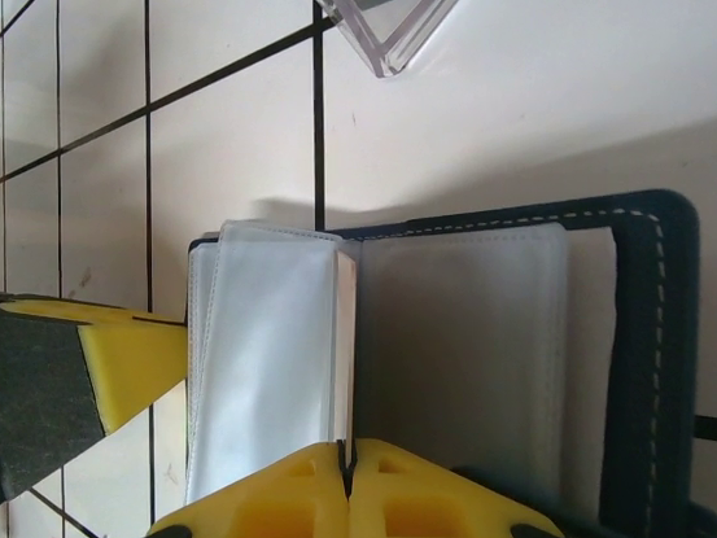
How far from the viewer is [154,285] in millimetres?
208

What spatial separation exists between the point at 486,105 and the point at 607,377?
0.205ft

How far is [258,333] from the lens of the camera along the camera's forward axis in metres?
0.14

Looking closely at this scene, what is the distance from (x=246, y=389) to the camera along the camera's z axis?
5.65 inches

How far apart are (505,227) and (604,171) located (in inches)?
0.82

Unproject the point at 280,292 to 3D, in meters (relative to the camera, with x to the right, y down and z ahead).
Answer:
(-0.021, 0.006, 0.136)

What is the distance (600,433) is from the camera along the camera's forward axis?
95 mm

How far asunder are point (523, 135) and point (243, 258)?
0.08 meters

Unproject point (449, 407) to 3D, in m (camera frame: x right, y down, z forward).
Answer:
(0.020, 0.030, 0.112)

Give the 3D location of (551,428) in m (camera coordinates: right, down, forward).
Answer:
(0.037, 0.030, 0.097)

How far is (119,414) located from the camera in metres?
0.16

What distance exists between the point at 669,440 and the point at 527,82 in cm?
7.3

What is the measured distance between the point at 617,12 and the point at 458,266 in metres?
0.06

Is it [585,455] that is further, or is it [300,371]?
[300,371]

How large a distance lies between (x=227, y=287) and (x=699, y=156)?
116 mm

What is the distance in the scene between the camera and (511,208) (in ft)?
0.36

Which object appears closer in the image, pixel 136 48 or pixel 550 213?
pixel 550 213

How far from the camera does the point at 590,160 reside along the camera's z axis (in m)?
0.10

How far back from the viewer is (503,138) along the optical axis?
113mm

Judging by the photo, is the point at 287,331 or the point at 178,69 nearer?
the point at 287,331

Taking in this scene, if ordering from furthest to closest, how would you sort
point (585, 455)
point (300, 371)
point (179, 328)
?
1. point (179, 328)
2. point (300, 371)
3. point (585, 455)

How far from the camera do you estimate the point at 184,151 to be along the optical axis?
0.638 ft

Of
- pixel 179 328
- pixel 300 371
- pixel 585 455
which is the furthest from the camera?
pixel 179 328
